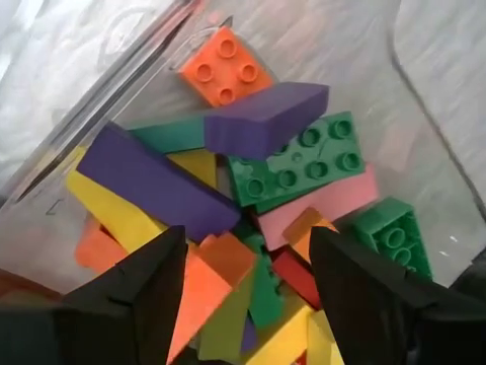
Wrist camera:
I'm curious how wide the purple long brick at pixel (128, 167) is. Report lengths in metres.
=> roughly 0.025 m
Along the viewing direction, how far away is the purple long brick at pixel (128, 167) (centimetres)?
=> roughly 14.5 cm
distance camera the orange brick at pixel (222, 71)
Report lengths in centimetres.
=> roughly 16.5 cm
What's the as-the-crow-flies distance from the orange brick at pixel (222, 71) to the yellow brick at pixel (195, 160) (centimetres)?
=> roughly 4.7 cm
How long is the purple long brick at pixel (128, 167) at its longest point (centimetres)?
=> roughly 7.4 cm
